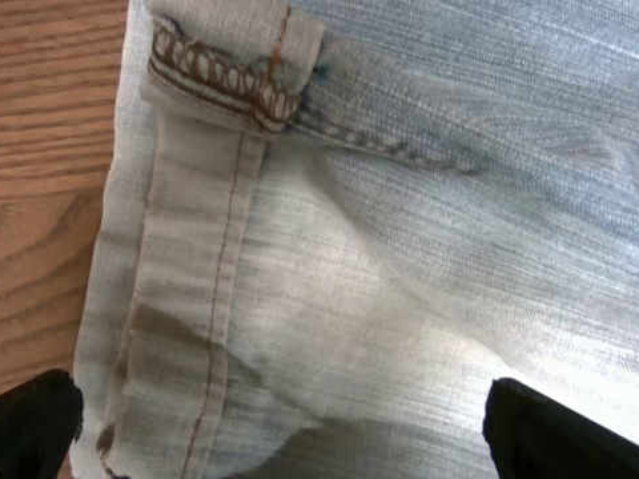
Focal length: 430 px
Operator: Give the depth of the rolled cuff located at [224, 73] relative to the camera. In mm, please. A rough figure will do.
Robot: 135 mm
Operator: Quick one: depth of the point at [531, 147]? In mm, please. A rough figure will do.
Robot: 149 mm
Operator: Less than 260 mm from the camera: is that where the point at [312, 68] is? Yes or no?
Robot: yes
